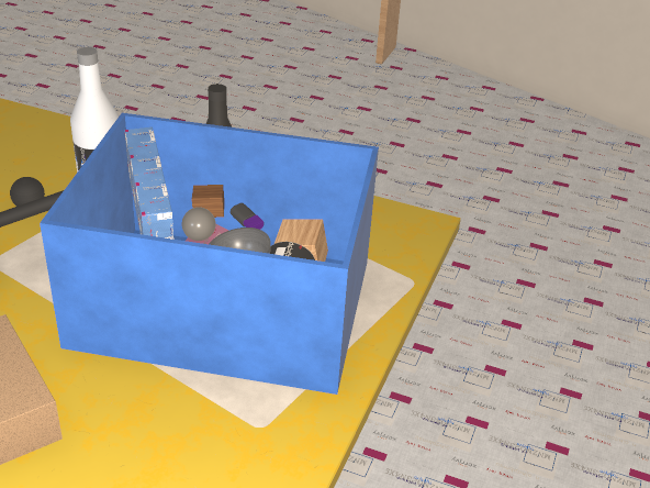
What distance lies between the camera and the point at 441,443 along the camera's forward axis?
2.316 metres

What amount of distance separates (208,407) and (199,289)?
0.540ft

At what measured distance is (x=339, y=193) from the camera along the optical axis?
4.611ft

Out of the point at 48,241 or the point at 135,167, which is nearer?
the point at 48,241

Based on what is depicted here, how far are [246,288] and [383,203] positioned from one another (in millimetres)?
522

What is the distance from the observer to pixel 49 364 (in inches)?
49.82

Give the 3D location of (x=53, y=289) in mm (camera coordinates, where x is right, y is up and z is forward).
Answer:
(-368, -62, 1225)

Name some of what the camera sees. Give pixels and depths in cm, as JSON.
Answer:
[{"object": "ball", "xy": [199, 223], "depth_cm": 126.7}, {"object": "box", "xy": [6, 395], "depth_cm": 112.2}]

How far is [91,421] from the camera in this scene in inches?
46.73

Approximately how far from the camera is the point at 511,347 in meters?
2.614

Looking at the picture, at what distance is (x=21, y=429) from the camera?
1111mm

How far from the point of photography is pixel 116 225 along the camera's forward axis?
142.6cm

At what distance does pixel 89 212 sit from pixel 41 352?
0.686ft

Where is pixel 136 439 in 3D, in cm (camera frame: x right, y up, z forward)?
(-24.2, -25.1, 116.7)

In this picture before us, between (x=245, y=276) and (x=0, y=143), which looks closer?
(x=245, y=276)

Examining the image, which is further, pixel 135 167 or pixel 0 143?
pixel 0 143

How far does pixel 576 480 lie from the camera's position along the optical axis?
7.360 feet

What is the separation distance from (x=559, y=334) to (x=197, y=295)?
1.725 m
